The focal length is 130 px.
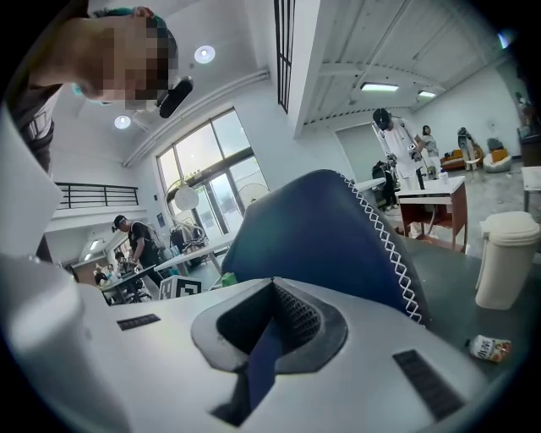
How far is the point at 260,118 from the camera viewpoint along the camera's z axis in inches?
123.69

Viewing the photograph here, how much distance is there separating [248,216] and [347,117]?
465.7 centimetres

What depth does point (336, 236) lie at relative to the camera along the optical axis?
0.491 ft

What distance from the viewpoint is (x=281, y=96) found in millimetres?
2709

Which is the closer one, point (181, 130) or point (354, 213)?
point (354, 213)

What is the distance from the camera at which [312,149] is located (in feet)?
10.26

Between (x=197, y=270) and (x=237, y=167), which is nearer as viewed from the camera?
(x=197, y=270)

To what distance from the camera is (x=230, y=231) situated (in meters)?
3.73

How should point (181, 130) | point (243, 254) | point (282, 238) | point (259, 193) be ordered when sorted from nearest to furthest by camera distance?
point (282, 238)
point (243, 254)
point (259, 193)
point (181, 130)

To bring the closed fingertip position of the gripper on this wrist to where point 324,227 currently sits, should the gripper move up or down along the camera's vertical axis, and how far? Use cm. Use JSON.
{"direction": "up", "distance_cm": 3.9}

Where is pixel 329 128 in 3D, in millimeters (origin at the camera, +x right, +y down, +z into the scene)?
(1633, -2509, 3038)

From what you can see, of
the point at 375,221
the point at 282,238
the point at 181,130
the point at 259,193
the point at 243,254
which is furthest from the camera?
the point at 181,130

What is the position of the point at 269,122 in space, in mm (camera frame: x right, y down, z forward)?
(-62, -2651, 3131)

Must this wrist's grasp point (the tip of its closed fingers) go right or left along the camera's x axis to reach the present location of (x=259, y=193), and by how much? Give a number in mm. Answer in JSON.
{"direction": "left", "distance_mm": 243}

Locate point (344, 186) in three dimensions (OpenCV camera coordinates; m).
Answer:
(0.098, -0.041, 0.156)

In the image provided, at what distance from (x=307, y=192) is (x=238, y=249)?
0.25 meters

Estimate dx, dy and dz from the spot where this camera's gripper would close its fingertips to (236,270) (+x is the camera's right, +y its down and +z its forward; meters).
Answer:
(-0.093, 0.099, 0.237)

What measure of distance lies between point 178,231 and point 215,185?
5.695 feet

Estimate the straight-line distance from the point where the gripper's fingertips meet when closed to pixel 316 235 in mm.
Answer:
101

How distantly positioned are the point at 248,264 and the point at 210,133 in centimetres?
464.8

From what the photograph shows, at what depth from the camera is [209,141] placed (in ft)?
11.51

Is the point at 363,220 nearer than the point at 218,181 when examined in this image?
Yes

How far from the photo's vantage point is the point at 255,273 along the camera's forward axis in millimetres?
285

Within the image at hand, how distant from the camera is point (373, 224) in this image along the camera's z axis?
11.8 centimetres

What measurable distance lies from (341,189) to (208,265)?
12.268 feet

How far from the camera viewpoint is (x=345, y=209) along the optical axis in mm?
147

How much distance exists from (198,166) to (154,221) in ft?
8.05
